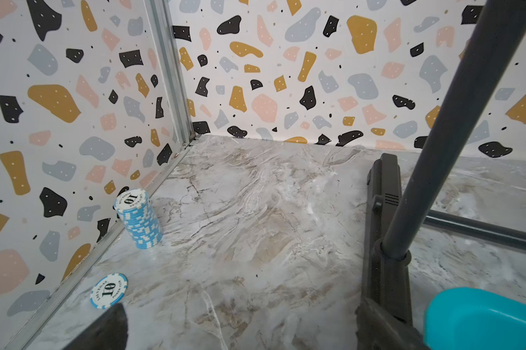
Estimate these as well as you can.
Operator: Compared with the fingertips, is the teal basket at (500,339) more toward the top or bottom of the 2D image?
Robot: The teal basket at (500,339) is closer to the bottom edge than the fingertips.
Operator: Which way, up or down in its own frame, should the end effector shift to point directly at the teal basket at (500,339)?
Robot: Go down.
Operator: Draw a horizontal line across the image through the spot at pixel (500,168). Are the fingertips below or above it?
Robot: In the image, the fingertips are below the spot at pixel (500,168).
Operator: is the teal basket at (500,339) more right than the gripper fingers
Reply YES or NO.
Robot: YES
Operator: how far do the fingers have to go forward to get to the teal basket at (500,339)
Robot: Close to 12 millimetres.
